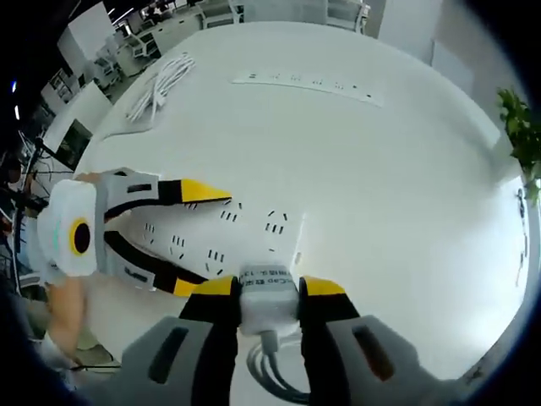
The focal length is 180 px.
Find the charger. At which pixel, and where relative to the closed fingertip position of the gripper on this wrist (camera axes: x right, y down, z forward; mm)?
(266, 304), offset (-13, 2, -41)

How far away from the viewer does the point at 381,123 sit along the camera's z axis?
0.775 feet

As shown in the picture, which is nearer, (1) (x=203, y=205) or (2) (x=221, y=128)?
(1) (x=203, y=205)

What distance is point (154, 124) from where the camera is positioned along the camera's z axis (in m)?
0.269

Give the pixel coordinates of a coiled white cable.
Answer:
(161,85)

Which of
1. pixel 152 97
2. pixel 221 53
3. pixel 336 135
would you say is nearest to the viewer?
pixel 336 135

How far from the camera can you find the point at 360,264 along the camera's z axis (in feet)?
0.568

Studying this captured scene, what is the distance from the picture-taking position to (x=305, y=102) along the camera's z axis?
255mm

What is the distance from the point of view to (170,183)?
14.4 centimetres

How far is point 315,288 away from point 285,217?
0.085 metres

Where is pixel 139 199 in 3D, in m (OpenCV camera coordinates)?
(-0.121, -0.002, 0.133)

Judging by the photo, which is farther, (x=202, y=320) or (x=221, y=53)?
(x=221, y=53)

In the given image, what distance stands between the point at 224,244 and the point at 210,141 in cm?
15.5

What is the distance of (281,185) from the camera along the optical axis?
0.209 m

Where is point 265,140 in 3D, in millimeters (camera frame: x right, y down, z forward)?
(-7, -82, 232)

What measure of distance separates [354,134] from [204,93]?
28.0 centimetres

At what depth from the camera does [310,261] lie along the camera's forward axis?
179 millimetres

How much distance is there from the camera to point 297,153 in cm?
22.3

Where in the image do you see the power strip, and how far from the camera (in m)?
(245, 233), 0.166 m

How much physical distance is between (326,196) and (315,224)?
36 mm
